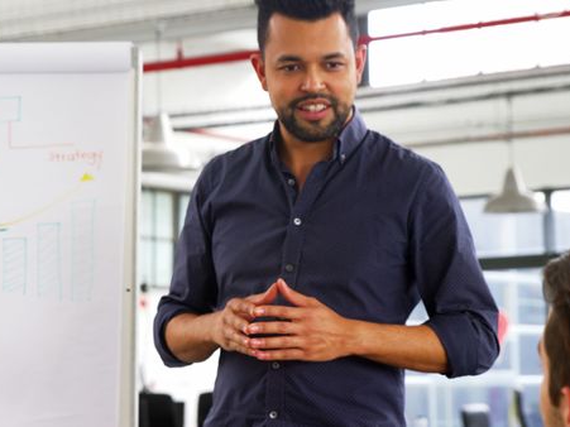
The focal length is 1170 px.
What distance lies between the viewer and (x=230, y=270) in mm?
2154

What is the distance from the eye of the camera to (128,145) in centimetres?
268

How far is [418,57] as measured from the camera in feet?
30.7

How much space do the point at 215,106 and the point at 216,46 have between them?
4.59ft

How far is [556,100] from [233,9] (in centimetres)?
582

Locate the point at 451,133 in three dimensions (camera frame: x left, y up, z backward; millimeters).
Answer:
(-1833, 882, -12890)

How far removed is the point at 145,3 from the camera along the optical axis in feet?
26.1

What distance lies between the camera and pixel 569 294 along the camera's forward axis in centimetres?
113

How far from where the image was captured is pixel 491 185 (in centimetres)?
1324

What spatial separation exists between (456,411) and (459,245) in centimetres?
1277

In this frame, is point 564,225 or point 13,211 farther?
point 564,225

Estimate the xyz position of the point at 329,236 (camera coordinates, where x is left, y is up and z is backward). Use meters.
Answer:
(-0.08, -0.04, -2.08)

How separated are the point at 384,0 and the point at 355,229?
14.4 feet

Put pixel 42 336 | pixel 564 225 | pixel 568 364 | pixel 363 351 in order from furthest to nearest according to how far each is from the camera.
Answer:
pixel 564 225 > pixel 42 336 > pixel 363 351 > pixel 568 364

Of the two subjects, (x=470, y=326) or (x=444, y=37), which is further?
(x=444, y=37)

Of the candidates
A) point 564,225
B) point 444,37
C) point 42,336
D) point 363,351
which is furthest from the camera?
point 564,225

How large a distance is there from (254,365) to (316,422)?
0.49 ft

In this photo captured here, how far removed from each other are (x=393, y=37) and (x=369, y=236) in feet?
14.4

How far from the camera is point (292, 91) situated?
2078mm

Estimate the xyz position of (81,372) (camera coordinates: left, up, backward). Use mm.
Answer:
(451, -352, -2602)

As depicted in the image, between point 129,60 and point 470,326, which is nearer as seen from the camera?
point 470,326

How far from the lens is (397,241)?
2.08 metres

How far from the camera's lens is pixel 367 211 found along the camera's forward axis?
2.08 meters
